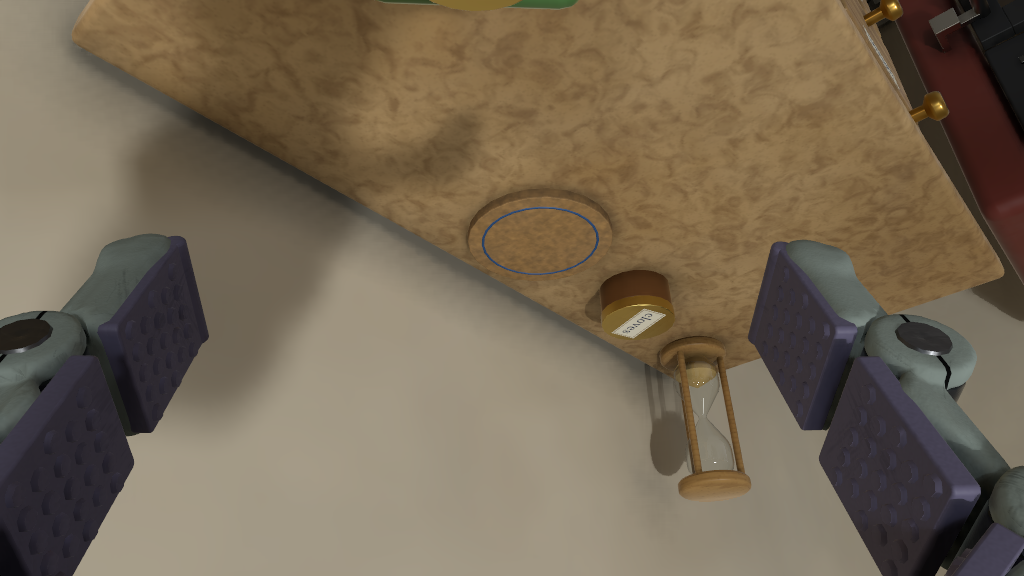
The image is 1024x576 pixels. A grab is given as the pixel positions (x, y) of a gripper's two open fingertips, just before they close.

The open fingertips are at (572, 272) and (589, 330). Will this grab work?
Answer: No

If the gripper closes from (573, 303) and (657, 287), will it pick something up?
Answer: No

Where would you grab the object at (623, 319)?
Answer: [[584, 301], [685, 289]]

